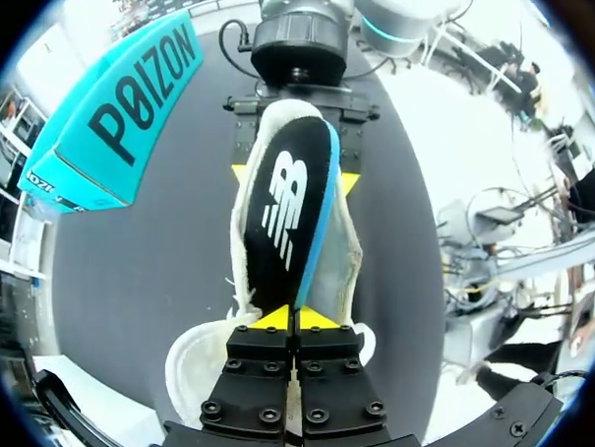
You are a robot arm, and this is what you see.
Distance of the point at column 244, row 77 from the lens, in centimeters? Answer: 31 cm
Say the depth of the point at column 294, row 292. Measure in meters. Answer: 0.11 m
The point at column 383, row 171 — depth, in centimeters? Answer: 24 cm
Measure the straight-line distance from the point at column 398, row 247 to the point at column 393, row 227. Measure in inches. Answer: 1 in
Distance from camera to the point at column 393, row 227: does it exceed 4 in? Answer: yes
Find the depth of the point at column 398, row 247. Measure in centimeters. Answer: 21 cm
